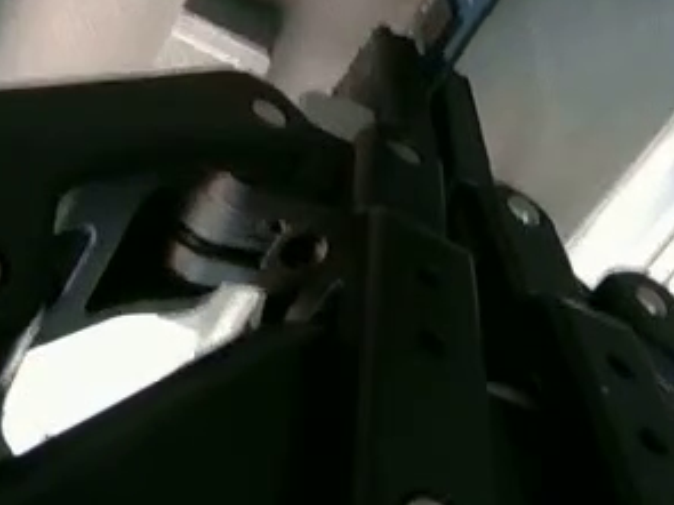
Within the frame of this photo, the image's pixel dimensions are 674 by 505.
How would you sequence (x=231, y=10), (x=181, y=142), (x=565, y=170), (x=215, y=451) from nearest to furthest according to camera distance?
(x=215, y=451) < (x=181, y=142) < (x=231, y=10) < (x=565, y=170)

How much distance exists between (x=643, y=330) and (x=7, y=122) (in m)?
0.080

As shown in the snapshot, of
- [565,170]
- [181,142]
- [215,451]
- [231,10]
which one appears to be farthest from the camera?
[565,170]

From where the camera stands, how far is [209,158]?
0.106m

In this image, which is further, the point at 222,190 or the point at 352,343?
the point at 222,190

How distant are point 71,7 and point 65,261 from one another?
2.97 inches

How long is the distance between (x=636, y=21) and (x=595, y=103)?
0.68 inches

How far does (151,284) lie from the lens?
0.113 metres

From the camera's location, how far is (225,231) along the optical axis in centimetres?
11.3

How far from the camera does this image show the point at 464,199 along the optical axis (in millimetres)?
129

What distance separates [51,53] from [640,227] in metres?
0.124

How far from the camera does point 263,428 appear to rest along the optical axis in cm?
7.9

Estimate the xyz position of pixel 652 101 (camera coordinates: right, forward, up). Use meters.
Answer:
(0.059, 0.168, 0.028)

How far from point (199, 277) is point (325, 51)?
64 mm

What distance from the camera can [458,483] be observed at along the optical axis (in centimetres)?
7.4

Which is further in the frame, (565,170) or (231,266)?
(565,170)

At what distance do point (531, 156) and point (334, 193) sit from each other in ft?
0.234

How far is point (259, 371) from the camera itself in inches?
3.31

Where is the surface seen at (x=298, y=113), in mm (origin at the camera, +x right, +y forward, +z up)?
(-5, 119, 18)

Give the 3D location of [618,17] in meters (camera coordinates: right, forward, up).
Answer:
(0.050, 0.157, 0.042)

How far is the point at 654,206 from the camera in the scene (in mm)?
188

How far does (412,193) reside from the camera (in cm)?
11.5
